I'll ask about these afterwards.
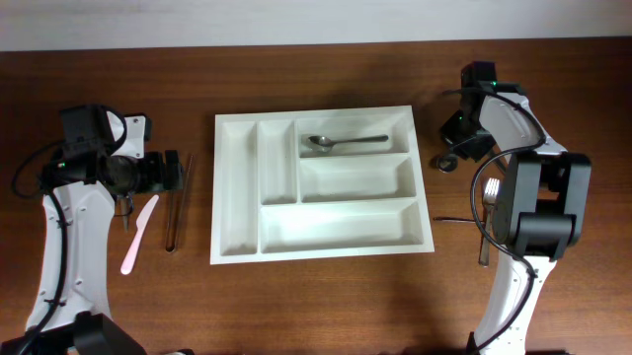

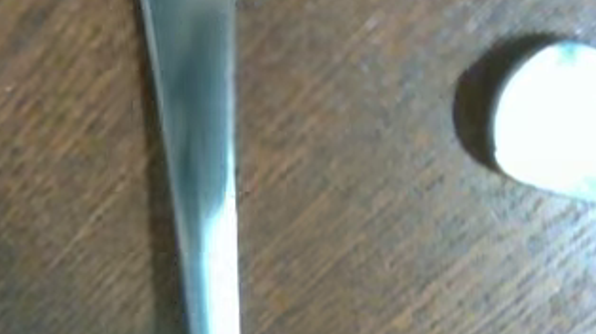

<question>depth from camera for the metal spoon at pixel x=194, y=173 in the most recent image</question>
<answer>8.3 cm</answer>
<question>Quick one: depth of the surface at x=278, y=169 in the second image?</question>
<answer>8.4 cm</answer>
